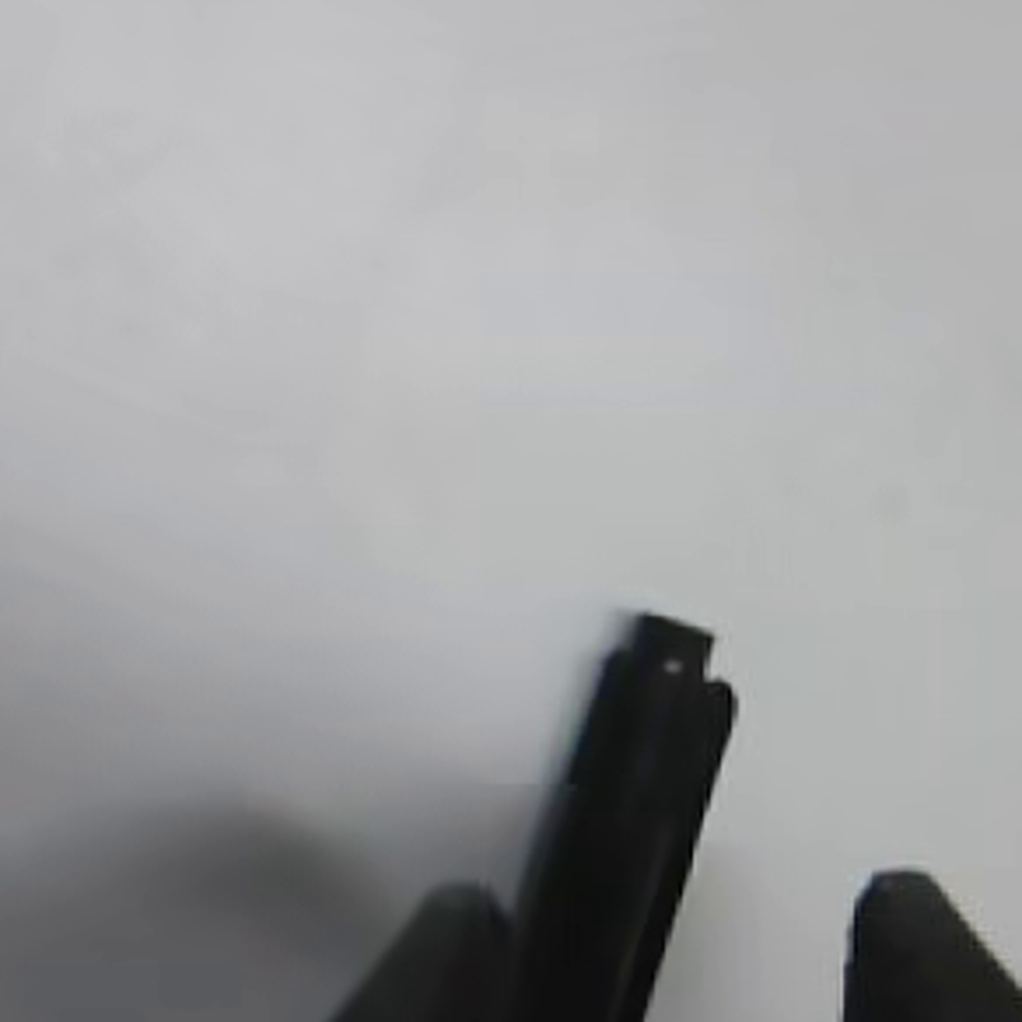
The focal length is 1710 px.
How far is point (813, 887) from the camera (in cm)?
16.7
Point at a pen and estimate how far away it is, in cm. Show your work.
Location: (624, 873)
Opposite edges: (527, 871), (674, 917)
Span in pixels = √((674 − 527)² + (917 − 871)²) = 154 px
Actual span ≈ 1.4 cm
Distance from the camera = focal length × actual span ÷ span in pixels = 1710 × 1.4 ÷ 154 = 15.5 cm
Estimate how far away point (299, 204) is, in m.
0.147
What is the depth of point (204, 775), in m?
0.149
